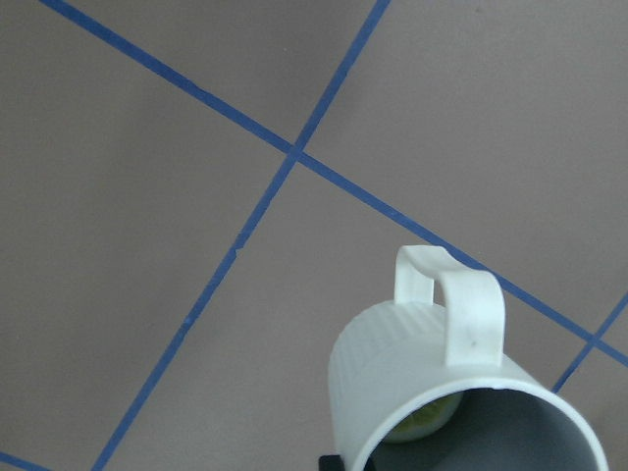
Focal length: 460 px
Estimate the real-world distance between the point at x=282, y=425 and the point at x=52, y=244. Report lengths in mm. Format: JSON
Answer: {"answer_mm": 280}
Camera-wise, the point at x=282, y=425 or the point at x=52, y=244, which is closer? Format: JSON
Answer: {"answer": "point at x=52, y=244"}
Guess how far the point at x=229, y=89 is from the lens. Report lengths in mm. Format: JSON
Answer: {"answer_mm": 379}
